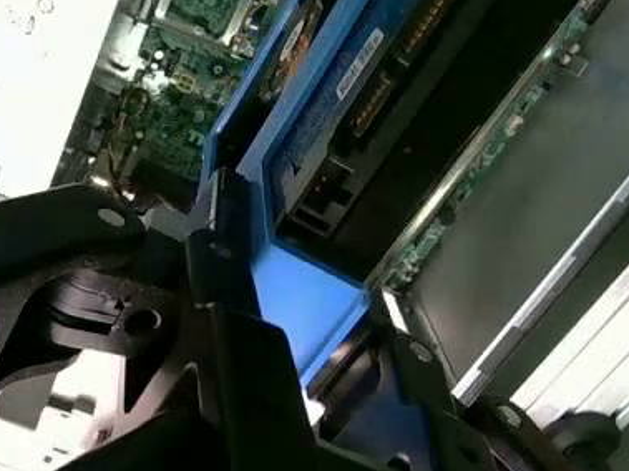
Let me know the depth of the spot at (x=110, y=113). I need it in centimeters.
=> Approximately 42 cm.
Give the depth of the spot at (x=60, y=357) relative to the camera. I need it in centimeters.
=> Maybe 10 cm.
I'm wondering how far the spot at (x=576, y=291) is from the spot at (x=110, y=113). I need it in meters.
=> I get 0.29 m.
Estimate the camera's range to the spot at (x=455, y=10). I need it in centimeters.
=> It's roughly 12 cm from the lens.
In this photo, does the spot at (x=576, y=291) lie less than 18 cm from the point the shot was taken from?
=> No.
